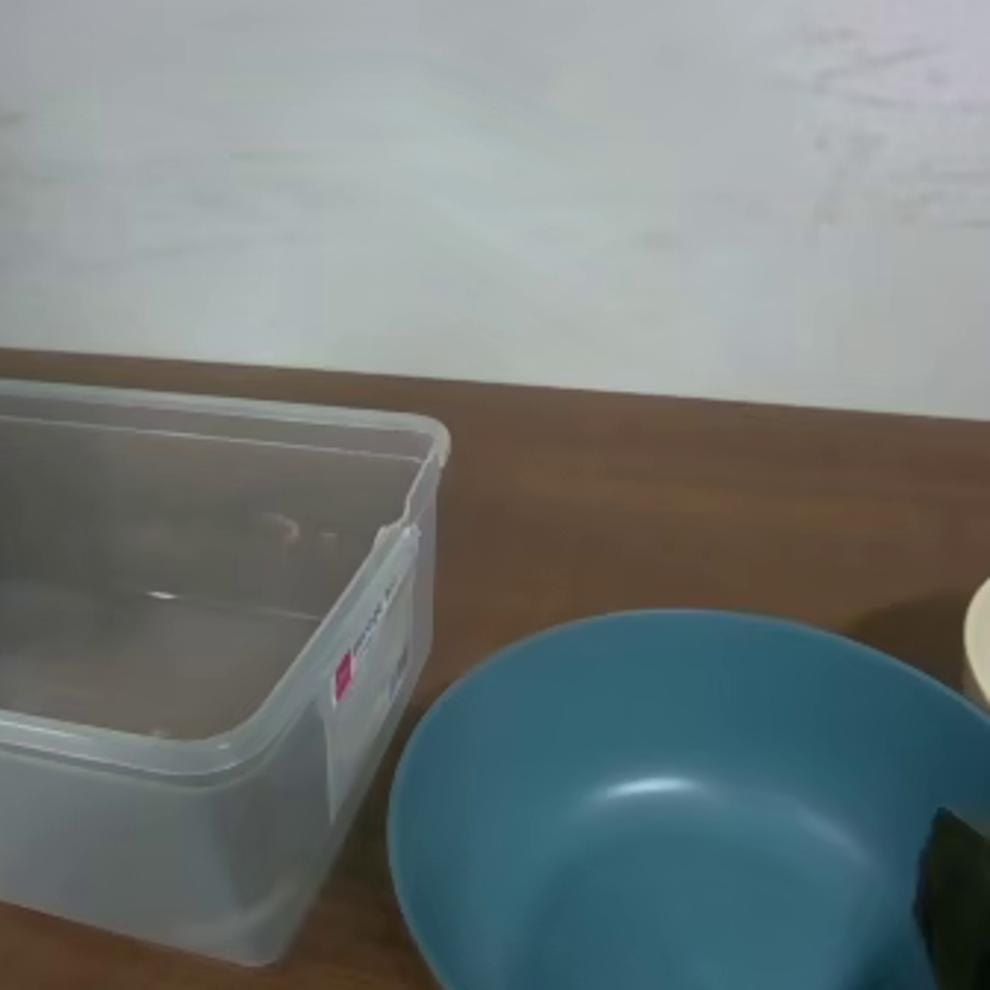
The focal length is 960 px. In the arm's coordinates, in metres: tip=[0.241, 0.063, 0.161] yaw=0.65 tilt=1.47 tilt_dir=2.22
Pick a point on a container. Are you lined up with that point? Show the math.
Container: pixel (134, 749)
Going straight down, the gripper lands: below the image
Gap right in the image ≈ -0.070 m
Gap up in the image ≈ 0.103 m
Image right, in the arm's axes = (cos(yaw), sin(yaw)) = (cos(0.65), sin(0.65)) = (0.796, 0.605)
Image up, in the arm's axes = (-sin(yaw), cos(yaw)) = (-0.605, 0.796)
Move = gap right × image right + gap up × image up = -0.070 × (0.796, 0.605) + 0.103 × (-0.605, 0.796) = (-0.118, 0.040) m
Goal = tip + move = (0.241, 0.063) + (-0.118, 0.040) = (0.123, 0.103) m
Length of the move = √((-0.118)² + 0.040²) = 0.125 m
Lined up (within 0.02 m)? 0.125 ≥ 0.02, so no
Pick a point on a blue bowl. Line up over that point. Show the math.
Blue bowl: pixel (676, 779)
Going straight down, the gripper lands: below the image
Gap right in the image ≈ 0.078 m
Gap up in the image ≈ 0.164 m
Image right, in the arm's axes = (cos(yaw), sin(yaw)) = (cos(0.65), sin(0.65)) = (0.796, 0.605)
Image up, in the arm's axes = (-sin(yaw), cos(yaw)) = (-0.605, 0.796)
Move = gap right × image right + gap up × image up = 0.078 × (0.796, 0.605) + 0.164 × (-0.605, 0.796) = (-0.037, 0.178) m
Goal = tip + move = (0.241, 0.063) + (-0.037, 0.178) = (0.204, 0.241) m
Length of the move = √((-0.037)² + 0.178²) = 0.182 m
Already lined up (within 0.02 m)? 0.182 ≥ 0.02, so no
